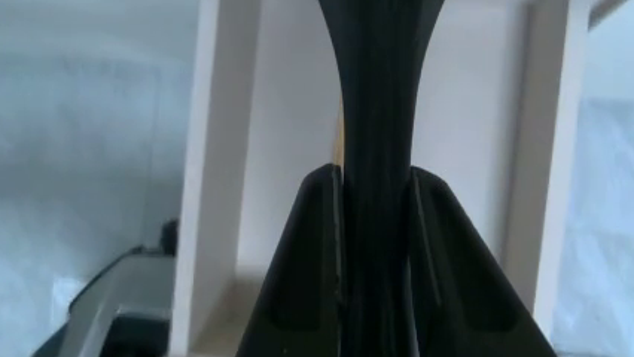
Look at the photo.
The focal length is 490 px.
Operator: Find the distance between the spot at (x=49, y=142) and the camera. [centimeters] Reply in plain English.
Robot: The depth is 107.8cm.
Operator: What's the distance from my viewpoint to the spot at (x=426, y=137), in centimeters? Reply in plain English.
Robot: About 58.6cm from the camera.
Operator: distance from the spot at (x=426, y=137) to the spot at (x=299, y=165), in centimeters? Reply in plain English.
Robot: Just about 15.8cm.
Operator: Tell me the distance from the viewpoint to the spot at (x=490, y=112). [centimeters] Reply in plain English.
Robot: Somewhere near 57.7cm.
